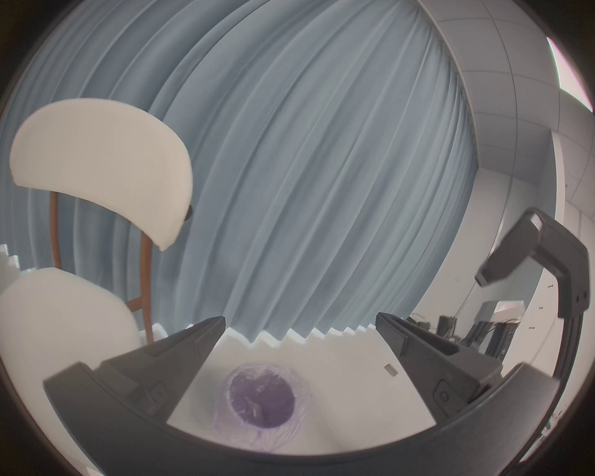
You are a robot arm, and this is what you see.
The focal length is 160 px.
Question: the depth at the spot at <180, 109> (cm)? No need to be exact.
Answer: Approximately 28 cm.

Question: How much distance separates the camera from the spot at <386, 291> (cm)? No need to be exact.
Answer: Approximately 124 cm.

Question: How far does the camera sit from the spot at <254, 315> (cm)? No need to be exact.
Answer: Approximately 71 cm.

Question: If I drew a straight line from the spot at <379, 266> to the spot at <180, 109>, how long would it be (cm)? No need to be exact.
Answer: Approximately 123 cm.

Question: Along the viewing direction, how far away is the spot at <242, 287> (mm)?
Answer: Approximately 649 mm.

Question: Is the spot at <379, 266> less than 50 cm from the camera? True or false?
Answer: False.

